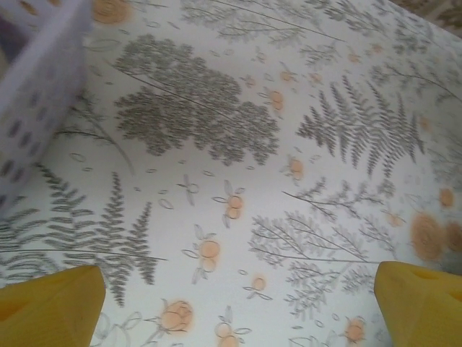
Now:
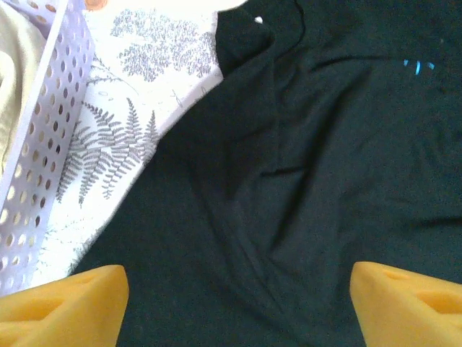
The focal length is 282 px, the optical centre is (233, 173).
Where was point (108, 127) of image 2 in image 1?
[70, 217]
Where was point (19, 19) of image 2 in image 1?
out of view
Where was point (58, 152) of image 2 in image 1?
out of view
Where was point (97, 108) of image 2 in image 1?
[59, 180]
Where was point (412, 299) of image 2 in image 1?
on the gripper
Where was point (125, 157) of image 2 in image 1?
hidden
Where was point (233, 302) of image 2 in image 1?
out of view
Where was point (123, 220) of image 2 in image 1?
out of view
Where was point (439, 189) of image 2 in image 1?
out of view
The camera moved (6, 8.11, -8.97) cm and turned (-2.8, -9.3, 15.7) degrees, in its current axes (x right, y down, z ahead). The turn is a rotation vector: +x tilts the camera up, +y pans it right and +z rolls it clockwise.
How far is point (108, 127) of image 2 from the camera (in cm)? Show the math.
Same point in image 1: (70, 217)
Lens distortion: small
Corrected for the turn = (70, 217) rotated by (2.8, 9.3, -15.7) degrees = (141, 234)
Parallax in y = 234 − 127 = 107 px
Pixels from centre = 234 − 173 = 61 px
Depth = (focal length × move down − pixels from centre × move ahead) ÷ parallax = (282 × 8.11 − 61 × (-8.97)) ÷ 107 = (2287.02 − (-547.17)) ÷ 107 = 2834.19 ÷ 107 = 26.5 cm
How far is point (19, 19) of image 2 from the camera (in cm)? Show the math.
Same point in image 1: out of view, so can't triangulate
Depth ≈ 22.6 cm
